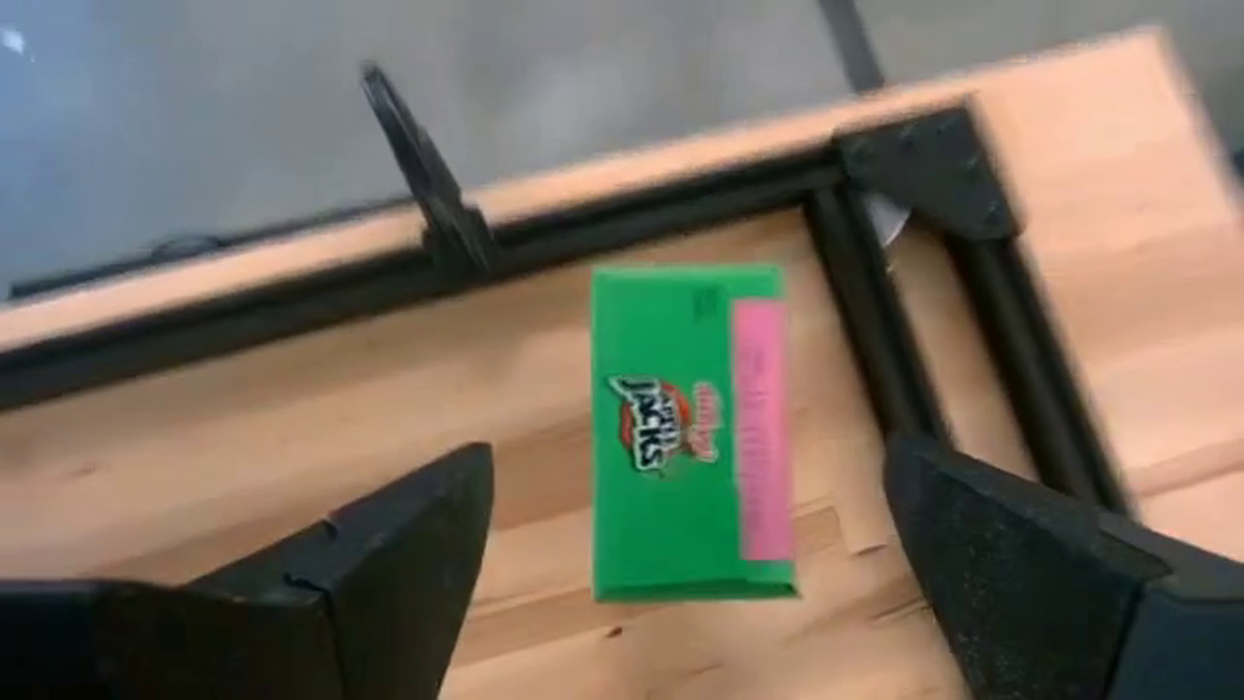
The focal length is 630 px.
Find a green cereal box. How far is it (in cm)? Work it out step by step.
Position in the image: (689, 321)
Edge pixels: (691, 266), (695, 597)
Size in the image = sqrt((695 - 691)^2 + (597 - 266)^2) = 331 px
True size: about 6.7 cm
Distance from the camera = focal length * true size / size in the image = 630 * 6.7 / 331 = 12.8 cm
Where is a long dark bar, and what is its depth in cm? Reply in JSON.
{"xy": [1052, 415], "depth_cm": 23.4}
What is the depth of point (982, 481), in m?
0.08
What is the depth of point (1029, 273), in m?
0.24
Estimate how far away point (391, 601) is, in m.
0.07
